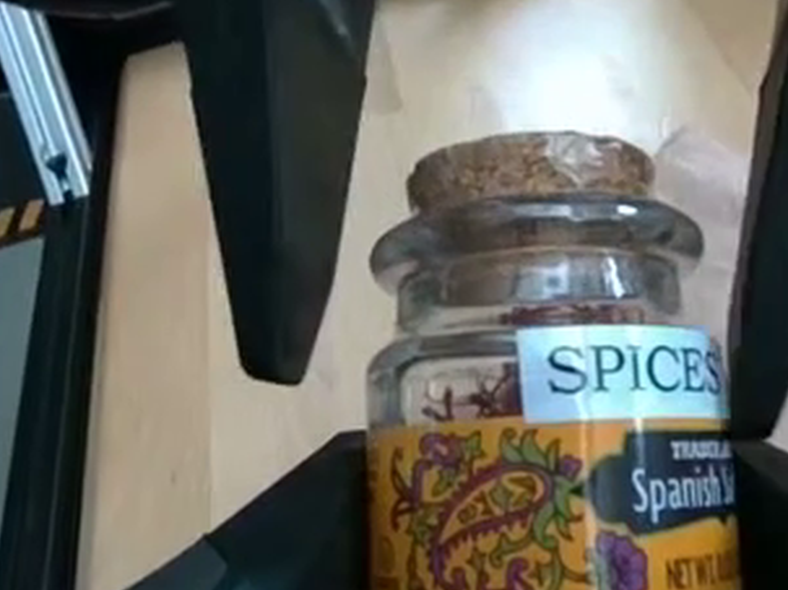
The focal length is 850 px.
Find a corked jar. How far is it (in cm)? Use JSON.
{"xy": [550, 450], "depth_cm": 8.0}
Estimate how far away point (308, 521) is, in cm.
7.8
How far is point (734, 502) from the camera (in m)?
0.09
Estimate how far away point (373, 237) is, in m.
0.34
